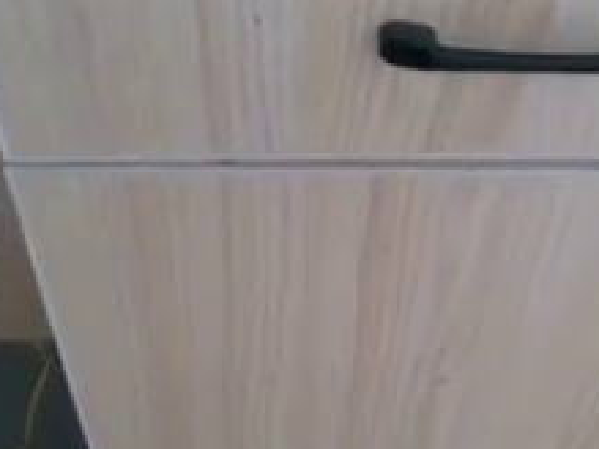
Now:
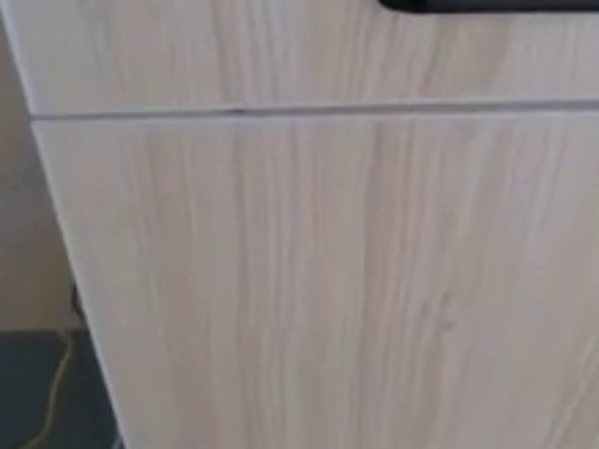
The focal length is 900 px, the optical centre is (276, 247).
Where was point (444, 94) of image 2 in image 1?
[447, 149]
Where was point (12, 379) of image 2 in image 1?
out of view
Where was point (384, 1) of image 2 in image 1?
[386, 55]
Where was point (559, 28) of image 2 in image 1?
[573, 86]
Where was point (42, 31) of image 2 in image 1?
[15, 75]
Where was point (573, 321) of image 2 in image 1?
[572, 375]
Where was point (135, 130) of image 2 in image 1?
[115, 177]
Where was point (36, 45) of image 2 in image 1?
[9, 89]
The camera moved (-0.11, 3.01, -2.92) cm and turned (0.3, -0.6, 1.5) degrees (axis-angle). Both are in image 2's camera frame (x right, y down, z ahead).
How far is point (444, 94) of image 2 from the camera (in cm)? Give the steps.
Same point in image 1: (447, 149)
Lens distortion: small
With the camera's turn undone = (447, 149) rotated by (-0.3, 0.6, -1.5) degrees = (454, 149)
Parallax in y = 149 - 94 = 55 px
Pixels from centre = 149 - 247 = -98 px
Depth = (focal length × move down - pixels from centre × move ahead) / parallax = (900 × 3.01 - (-98) × (-2.92)) / 55 = (2709 - 286.16) / 55 = 2422.84 / 55 = 44.1 cm
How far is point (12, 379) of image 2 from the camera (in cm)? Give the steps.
Same point in image 1: out of view, so can't triangulate
Depth ≈ 124.1 cm
